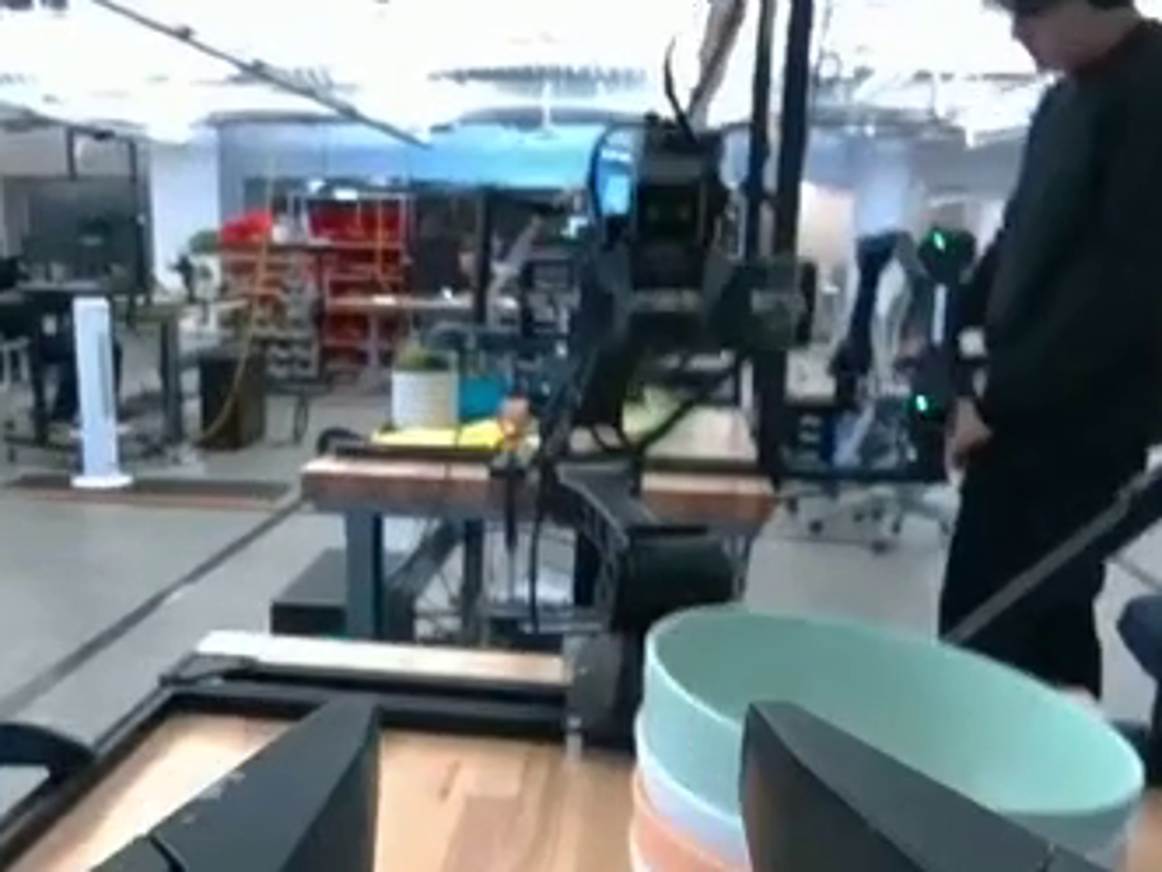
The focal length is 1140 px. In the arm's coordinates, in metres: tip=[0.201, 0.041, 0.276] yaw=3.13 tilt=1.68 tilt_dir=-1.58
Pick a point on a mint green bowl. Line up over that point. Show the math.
Mint green bowl: pixel (1009, 740)
Where the gripper would land: below the image
Error right in the image ≈ 0.170 m
Error up in the image ≈ 0.254 m
Image right, in the arm's axes = (cos(yaw), sin(yaw)) = (cos(3.13), sin(3.13)) = (-1.000, 0.012)
Image up, in the arm's axes = (-sin(yaw), cos(yaw)) = (-0.012, -1.000)
Move = error right × image right + error up × image up = 0.170 × (-1.000, 0.012) + 0.254 × (-0.012, -1.000) = (-0.173, -0.252) m
Target = tip + move = (0.201, 0.041) + (-0.173, -0.252) = (0.028, -0.211) m
Distance to move = √((-0.173)² + (-0.252)²) = 0.306 m
Already lined up (within 0.02 m)? 0.306 ≥ 0.02, so no
